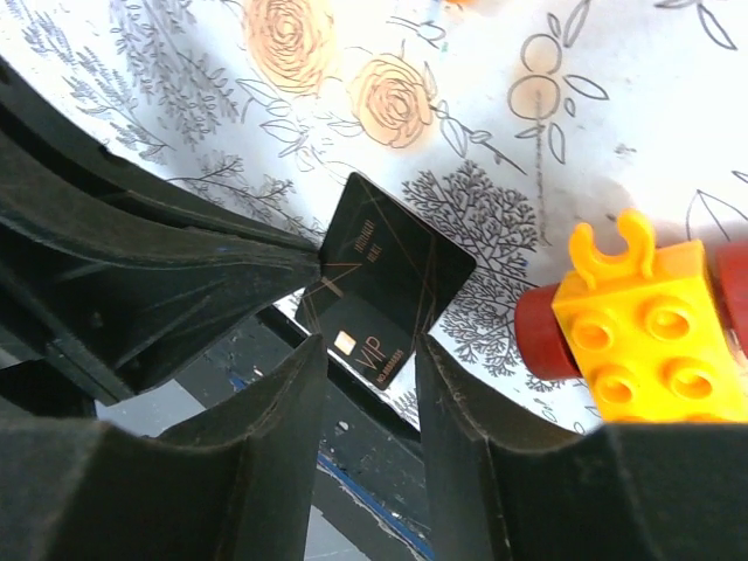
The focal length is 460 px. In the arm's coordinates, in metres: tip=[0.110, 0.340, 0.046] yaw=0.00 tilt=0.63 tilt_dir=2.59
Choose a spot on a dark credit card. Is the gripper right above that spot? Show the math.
Dark credit card: pixel (393, 274)
Spot straight below the gripper: (414, 302)
Gap right in the image ~ -0.009 m
Gap up in the image ~ 0.009 m
Image right, in the arm's axes = (cos(yaw), sin(yaw)) = (cos(0.00), sin(0.00)) = (1.000, 0.000)
Image up, in the arm's axes = (-sin(yaw), cos(yaw)) = (0.000, 1.000)
Move = gap right * image right + gap up * image up = -0.009 * (1.000, 0.000) + 0.009 * (0.000, 1.000) = (-0.009, 0.009) m
New position = tip + move = (0.110, 0.340) + (-0.009, 0.009) = (0.101, 0.349) m
Length of the move = sqrt((-0.009)**2 + 0.009**2) = 0.013 m
Lined up (within 0.02 m)? 0.013 < 0.02, so yes
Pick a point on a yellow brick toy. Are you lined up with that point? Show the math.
Yellow brick toy: pixel (635, 312)
Spot straight below the gripper: (414, 302)
Gap right in the image ~ 0.068 m
Gap up in the image ~ 0.037 m (as if seen from straight overhead; perspective puts the point's pixel below the landing spot)
Image right, in the arm's axes = (cos(yaw), sin(yaw)) = (cos(0.00), sin(0.00)) = (1.000, 0.000)
Image up, in the arm's axes = (-sin(yaw), cos(yaw)) = (0.000, 1.000)
Move = gap right * image right + gap up * image up = 0.068 * (1.000, 0.000) + 0.037 * (0.000, 1.000) = (0.068, 0.037) m
New position = tip + move = (0.110, 0.340) + (0.068, 0.037) = (0.178, 0.377) m
Length of the move = sqrt(0.068**2 + 0.037**2) = 0.077 m
Lined up (within 0.02 m)? 0.077 >= 0.02, so no
